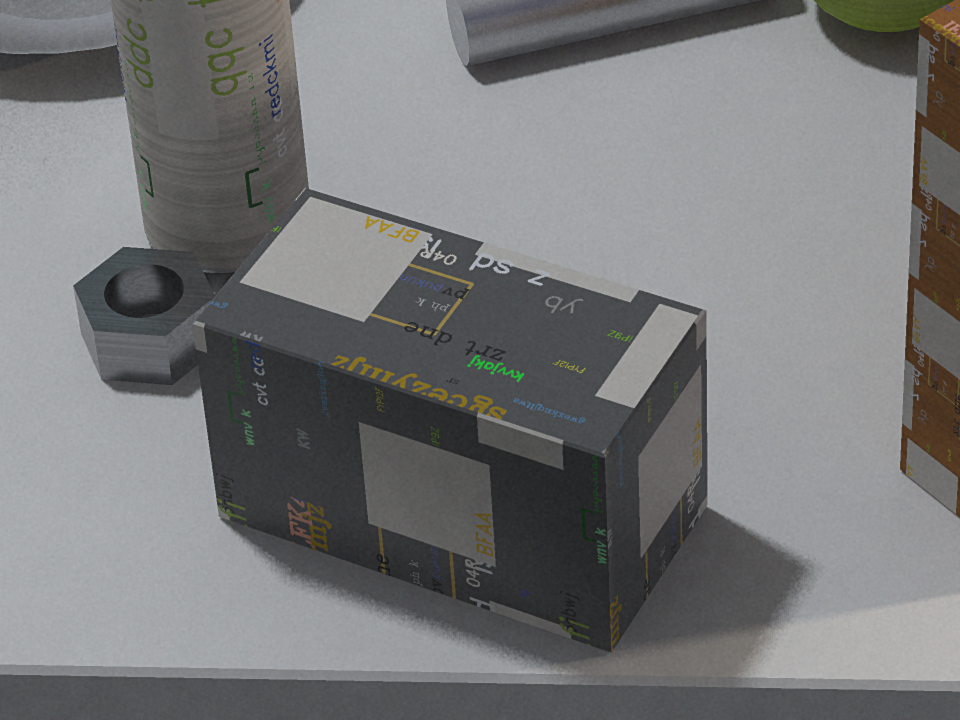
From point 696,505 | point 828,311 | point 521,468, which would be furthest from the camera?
point 828,311

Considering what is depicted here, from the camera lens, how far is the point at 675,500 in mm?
1020

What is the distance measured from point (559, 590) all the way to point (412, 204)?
0.640 feet

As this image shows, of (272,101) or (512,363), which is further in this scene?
(272,101)

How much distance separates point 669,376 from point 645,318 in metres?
0.020

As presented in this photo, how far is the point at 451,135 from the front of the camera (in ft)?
3.866

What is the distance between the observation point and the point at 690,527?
1.040 metres

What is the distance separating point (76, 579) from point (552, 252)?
19.3 cm

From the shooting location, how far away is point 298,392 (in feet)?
3.280

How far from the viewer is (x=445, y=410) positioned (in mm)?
975

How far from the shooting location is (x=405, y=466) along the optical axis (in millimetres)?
998

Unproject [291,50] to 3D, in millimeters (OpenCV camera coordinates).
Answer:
(-57, -94, 1096)

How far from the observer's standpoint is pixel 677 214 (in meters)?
1.144

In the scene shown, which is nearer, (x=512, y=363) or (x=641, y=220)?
(x=512, y=363)

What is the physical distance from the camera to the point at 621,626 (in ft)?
3.311

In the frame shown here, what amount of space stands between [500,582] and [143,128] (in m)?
0.192

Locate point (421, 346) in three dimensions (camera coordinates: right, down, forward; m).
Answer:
(-0.016, -0.004, 0.990)
